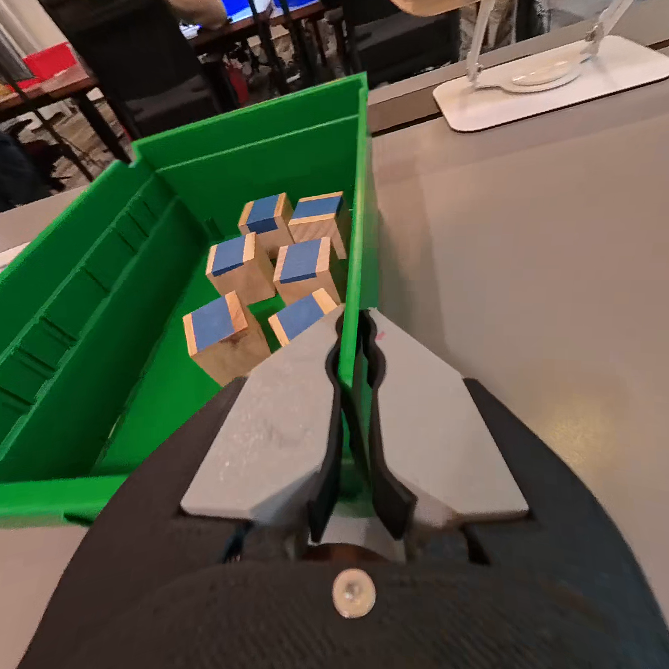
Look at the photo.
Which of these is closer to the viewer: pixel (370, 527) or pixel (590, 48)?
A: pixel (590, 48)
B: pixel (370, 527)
B
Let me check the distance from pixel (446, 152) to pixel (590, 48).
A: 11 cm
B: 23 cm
B
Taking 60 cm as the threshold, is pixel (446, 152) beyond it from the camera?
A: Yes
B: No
B
